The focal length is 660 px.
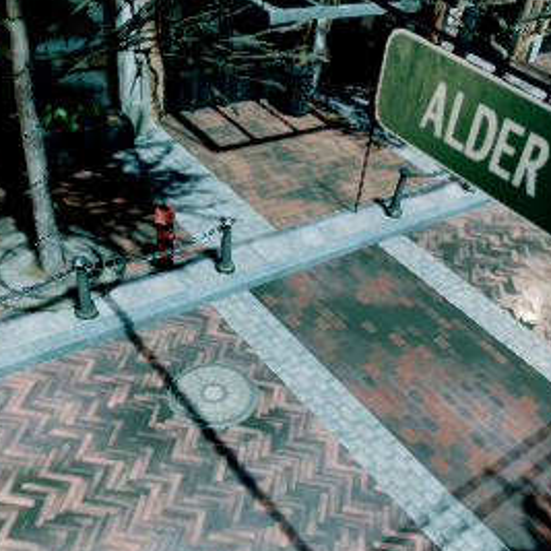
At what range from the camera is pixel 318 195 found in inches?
454

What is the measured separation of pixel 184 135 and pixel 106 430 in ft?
22.5

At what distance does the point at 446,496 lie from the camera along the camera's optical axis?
6.93 meters

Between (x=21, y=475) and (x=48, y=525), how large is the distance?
672mm

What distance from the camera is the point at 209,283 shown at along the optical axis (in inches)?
365

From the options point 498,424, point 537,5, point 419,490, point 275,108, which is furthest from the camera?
point 537,5

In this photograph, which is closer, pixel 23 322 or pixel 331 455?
pixel 331 455

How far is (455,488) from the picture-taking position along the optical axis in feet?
23.0

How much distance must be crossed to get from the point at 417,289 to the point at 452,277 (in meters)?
0.75

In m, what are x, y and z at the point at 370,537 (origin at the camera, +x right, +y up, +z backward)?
(0.99, -2.70, -6.48)

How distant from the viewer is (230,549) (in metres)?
6.28

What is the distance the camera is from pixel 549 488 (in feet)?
23.3

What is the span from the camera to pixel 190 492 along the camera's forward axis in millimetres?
6773

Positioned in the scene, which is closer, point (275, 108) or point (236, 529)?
point (236, 529)

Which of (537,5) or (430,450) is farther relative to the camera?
(537,5)

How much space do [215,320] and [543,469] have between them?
179 inches

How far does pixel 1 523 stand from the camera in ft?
20.9

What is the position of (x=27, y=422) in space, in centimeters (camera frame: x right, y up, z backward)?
(-262, -162, -734)

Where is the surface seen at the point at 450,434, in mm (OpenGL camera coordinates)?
(2136, -1937, -7639)

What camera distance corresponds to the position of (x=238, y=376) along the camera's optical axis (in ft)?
26.6

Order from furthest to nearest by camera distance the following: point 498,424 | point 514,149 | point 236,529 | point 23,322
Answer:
point 23,322
point 498,424
point 236,529
point 514,149

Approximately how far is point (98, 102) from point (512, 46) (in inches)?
286

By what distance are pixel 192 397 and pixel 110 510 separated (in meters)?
1.67
